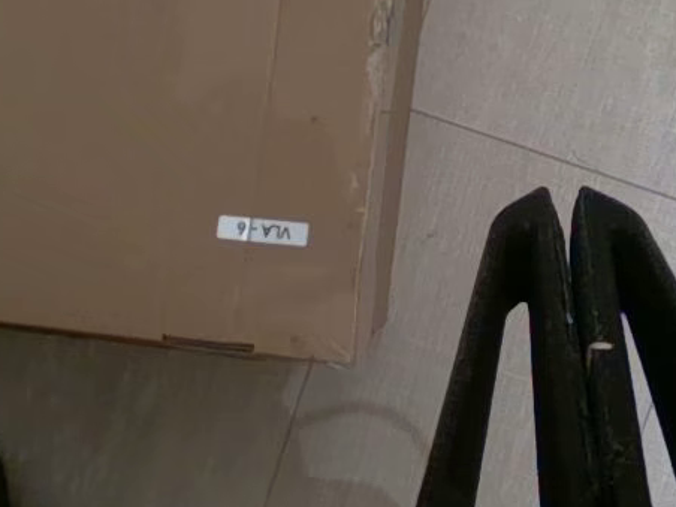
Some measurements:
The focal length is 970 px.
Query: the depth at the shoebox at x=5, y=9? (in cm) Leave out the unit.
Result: 48.3
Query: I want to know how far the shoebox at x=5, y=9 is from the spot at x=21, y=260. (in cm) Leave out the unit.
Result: 11.9
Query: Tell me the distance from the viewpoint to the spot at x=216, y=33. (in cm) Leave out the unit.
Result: 47.0
